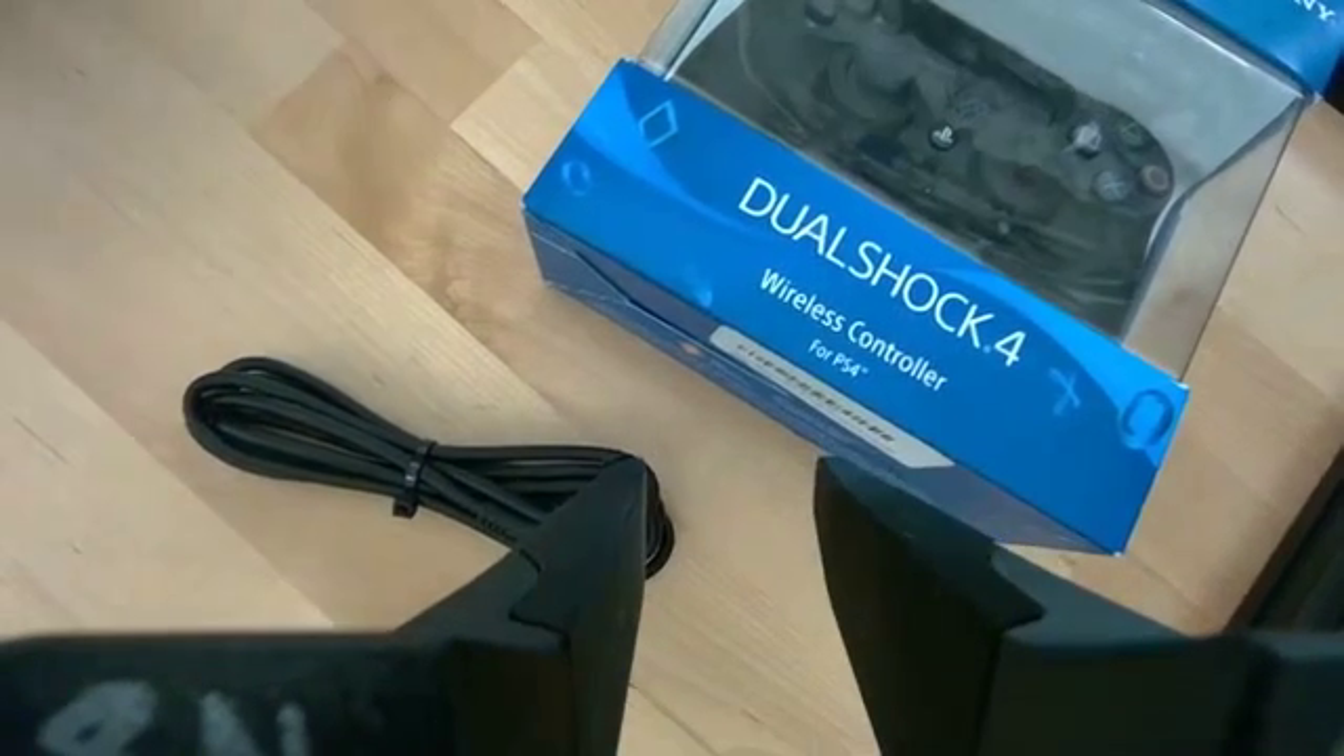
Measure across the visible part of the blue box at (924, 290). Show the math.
Real size ≈ 17.0 cm
Opposite edges: (554, 154), (1185, 386)
Size in the image = √((1185 - 554)² + (386 - 154)²) = 672 px
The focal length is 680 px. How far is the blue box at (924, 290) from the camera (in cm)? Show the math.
Depth = focal length × real size / size in the image = 680 × 17.0 / 672 = 17.2 cm
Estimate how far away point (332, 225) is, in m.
0.223
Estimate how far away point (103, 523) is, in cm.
20.2
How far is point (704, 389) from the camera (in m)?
0.224
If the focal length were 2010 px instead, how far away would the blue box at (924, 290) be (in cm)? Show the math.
Depth = focal length × real size / size in the image = 2010 × 17.0 / 672 = 50.8 cm
